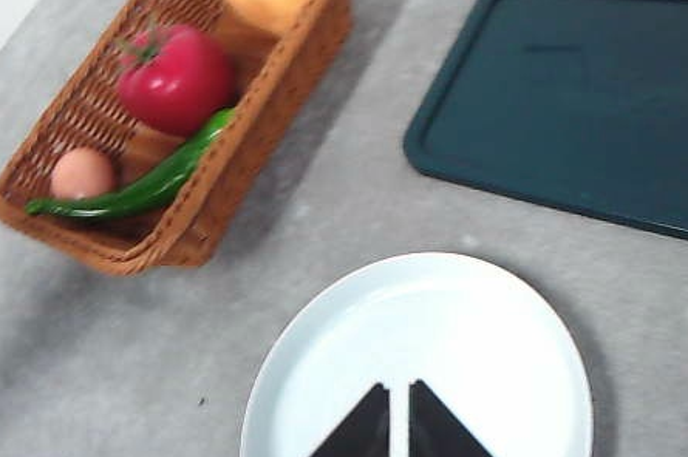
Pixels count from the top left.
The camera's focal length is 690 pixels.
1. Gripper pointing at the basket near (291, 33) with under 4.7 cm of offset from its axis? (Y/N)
N
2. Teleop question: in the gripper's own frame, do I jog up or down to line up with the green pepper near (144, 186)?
down
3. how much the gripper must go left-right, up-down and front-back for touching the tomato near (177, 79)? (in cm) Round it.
left 15 cm, then up 0 cm, then forward 38 cm
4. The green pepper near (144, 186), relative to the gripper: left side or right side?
left
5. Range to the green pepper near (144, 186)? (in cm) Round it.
47 cm
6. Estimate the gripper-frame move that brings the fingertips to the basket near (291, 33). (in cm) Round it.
left 7 cm, then up 3 cm, then forward 36 cm
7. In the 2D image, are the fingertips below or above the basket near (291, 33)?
below
